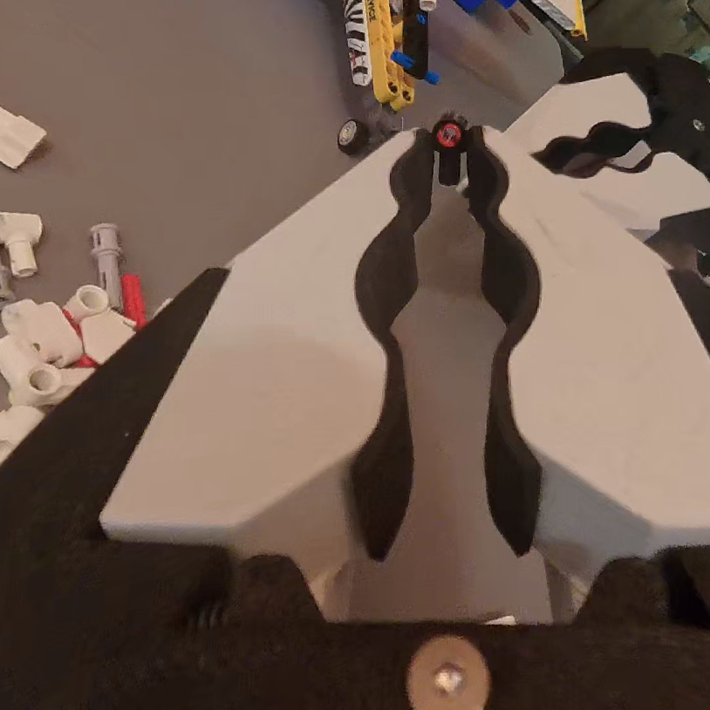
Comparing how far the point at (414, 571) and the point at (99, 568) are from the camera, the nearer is the point at (99, 568).
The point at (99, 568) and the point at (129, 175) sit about 0.17 m from each other.
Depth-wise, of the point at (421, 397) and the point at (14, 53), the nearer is the point at (14, 53).
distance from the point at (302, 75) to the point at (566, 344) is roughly 0.26 m
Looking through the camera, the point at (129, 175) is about 0.21 m away.
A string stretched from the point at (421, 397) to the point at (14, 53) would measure 0.17 m.
